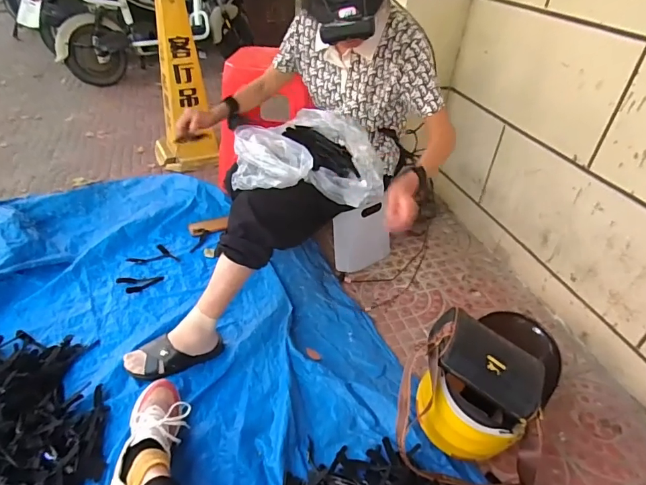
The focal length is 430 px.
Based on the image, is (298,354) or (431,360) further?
(298,354)

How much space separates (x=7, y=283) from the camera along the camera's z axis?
4.093 feet

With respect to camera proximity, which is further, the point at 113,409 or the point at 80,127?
the point at 80,127

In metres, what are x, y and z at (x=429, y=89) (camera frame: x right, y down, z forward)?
(0.249, -0.357, 1.006)

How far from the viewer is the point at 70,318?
1.19 metres

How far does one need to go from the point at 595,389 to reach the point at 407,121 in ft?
2.81

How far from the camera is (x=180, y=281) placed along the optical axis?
130.2 centimetres

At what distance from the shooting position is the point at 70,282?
1299 mm

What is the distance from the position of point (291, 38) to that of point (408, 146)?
1.558ft

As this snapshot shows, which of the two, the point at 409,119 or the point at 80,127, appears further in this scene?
the point at 80,127

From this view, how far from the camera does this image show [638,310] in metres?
1.02

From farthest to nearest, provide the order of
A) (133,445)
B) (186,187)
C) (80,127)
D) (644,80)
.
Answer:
1. (80,127)
2. (186,187)
3. (644,80)
4. (133,445)

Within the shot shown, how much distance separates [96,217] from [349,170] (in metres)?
1.04

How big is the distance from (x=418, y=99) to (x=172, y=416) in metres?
0.88

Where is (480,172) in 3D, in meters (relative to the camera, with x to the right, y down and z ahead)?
(0.546, -0.243, 1.490)

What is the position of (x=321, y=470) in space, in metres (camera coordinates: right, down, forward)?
(-0.002, 0.450, 0.848)

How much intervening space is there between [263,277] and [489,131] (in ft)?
2.91

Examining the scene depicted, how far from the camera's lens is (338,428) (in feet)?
3.15

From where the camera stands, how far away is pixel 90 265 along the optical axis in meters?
1.35

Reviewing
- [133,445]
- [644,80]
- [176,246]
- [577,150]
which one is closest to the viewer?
[133,445]

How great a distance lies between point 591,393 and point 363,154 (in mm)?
832

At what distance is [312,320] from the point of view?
119.7 centimetres

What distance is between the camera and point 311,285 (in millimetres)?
1325
